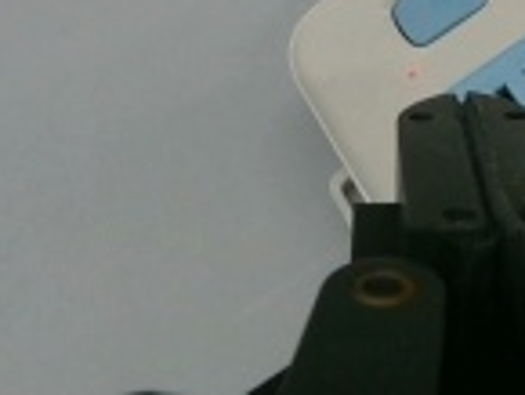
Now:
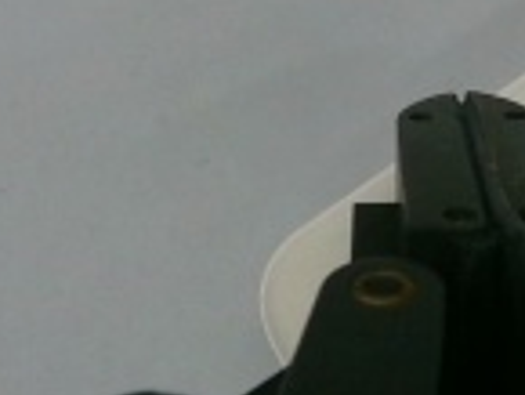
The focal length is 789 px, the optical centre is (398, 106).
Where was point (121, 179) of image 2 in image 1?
[166, 16]
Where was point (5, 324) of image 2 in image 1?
[67, 133]
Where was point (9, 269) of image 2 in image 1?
[70, 91]
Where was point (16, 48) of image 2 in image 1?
out of view
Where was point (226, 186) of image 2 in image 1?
[254, 16]
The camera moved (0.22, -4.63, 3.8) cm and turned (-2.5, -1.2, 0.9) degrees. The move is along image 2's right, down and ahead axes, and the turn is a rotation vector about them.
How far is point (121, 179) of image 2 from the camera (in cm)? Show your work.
Match in image 1: (166, 16)
Lens distortion: small
With the camera's turn undone = (166, 16) rotated by (2.5, 1.2, -0.9) degrees = (181, -15)
Shift in y = -15 - 179 = -194 px
Pixels from centre = -15 - 106 = -121 px
Depth = (focal length * move down - pixels from centre * move ahead) / shift = (789 * (-4.63) - (-121) * 3.8) / (-194) = (-3653.07 - (-459.8)) / (-194) = -3193.27 / (-194) = 16.5 cm
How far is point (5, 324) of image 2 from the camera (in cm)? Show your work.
Match in image 1: (67, 133)
Lens distortion: small
With the camera's turn undone = (67, 133) rotated by (2.5, 1.2, -0.9) degrees = (87, 103)
Shift in y = 103 - 324 = -221 px
Pixels from centre = 103 - 106 = -3 px
Depth = (focal length * move down - pixels from centre * move ahead) / shift = (789 * (-4.63) - (-3) * 3.8) / (-221) = (-3653.07 - (-11.4)) / (-221) = -3641.67 / (-221) = 16.5 cm
